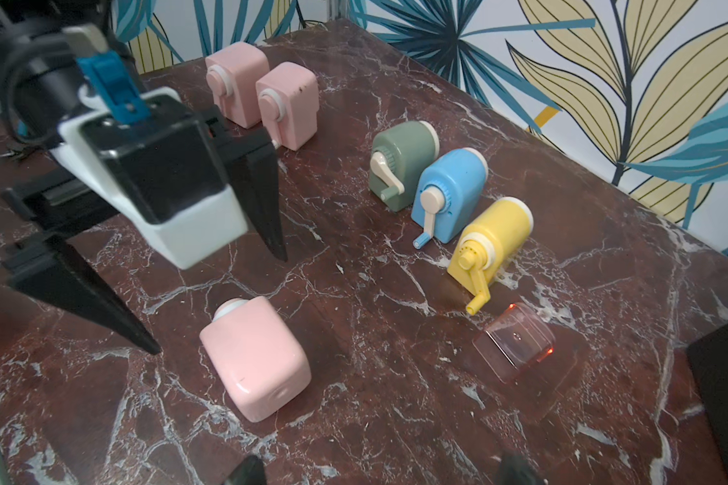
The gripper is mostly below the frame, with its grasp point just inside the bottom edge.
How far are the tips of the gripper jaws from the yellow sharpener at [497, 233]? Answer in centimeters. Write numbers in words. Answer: twenty-five centimetres
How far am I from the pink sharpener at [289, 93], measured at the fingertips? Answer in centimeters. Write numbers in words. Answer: forty-two centimetres
